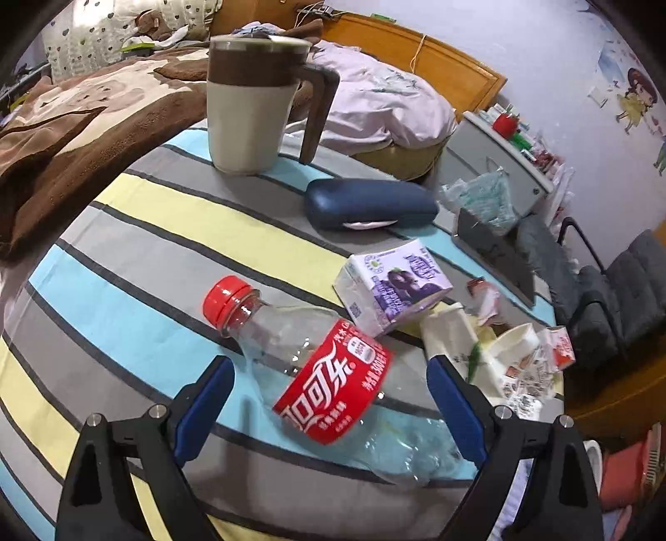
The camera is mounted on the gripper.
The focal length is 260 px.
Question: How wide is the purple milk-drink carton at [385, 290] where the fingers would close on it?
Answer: Looks like 4.9 cm.

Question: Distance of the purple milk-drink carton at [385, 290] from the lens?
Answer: The depth is 14.8 cm.

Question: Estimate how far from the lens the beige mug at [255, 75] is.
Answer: Depth: 13.5 cm.

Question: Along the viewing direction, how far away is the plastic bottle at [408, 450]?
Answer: 13.6 cm, roughly.

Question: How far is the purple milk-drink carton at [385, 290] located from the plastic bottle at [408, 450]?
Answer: roughly 10.6 cm

